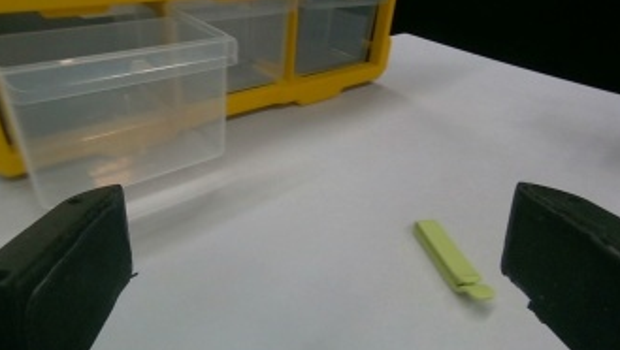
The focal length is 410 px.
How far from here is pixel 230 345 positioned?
0.184 m

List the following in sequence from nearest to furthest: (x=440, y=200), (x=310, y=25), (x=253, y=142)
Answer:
(x=440, y=200) → (x=253, y=142) → (x=310, y=25)

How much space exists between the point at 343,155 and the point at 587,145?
23.9cm

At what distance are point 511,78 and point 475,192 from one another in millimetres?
303

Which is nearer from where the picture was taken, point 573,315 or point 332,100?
point 573,315

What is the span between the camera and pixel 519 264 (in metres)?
0.093

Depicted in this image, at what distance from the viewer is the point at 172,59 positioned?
206 mm

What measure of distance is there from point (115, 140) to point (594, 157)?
396 mm

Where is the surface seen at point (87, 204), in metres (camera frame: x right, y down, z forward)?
(-0.045, 0.006, 0.079)

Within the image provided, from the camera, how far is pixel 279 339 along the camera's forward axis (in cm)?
19.1

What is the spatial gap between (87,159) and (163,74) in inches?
2.41

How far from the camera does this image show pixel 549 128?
426 millimetres

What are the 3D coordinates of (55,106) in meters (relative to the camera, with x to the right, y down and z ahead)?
(-0.122, -0.033, 0.185)

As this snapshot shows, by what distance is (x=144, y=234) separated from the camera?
23.6 centimetres

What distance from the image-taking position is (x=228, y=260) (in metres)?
0.228

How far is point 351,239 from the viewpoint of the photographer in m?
0.254

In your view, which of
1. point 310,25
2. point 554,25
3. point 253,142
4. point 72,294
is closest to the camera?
point 72,294

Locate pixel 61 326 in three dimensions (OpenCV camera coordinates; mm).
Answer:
(-41, 25, 63)

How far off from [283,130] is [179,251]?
0.167m

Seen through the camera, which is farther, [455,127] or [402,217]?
[455,127]

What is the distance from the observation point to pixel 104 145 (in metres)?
0.211

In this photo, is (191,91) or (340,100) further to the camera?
(340,100)
